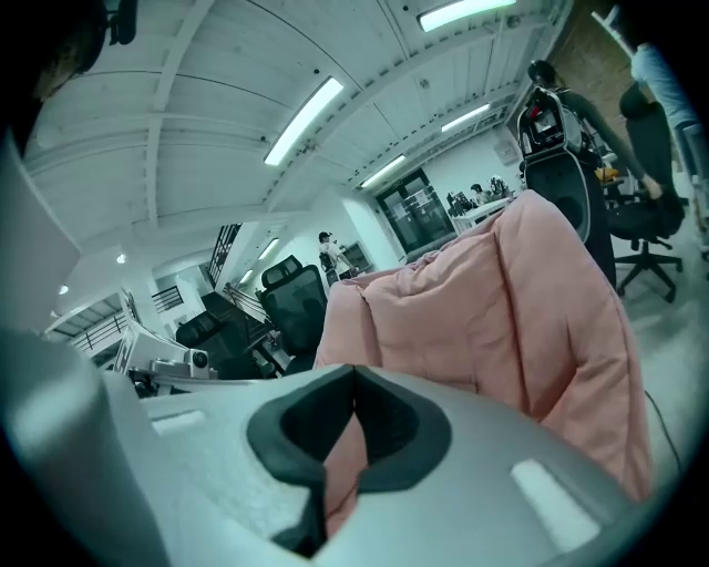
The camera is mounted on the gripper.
What distance is point x=269, y=150 from the camera at? No need to be exact. 137cm
Point x=306, y=275 is how far from the camera? No need to be exact. 120cm
If I'm looking through this camera, how far away is point x=367, y=140? No need to be exact. 247cm
